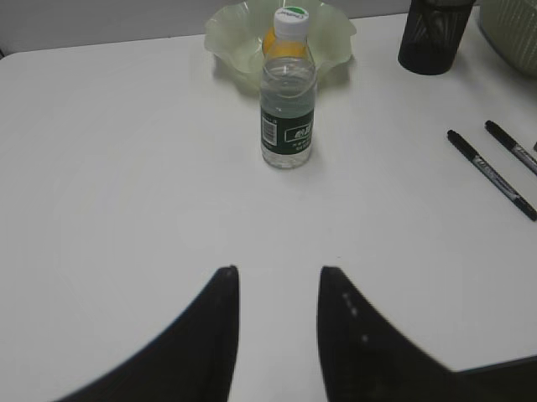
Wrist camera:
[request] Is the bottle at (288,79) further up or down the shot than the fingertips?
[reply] up
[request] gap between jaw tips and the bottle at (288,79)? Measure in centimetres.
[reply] 30.4 cm
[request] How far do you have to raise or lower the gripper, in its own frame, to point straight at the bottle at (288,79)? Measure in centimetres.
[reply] up by 3.0 cm
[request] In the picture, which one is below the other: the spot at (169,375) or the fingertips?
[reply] the spot at (169,375)
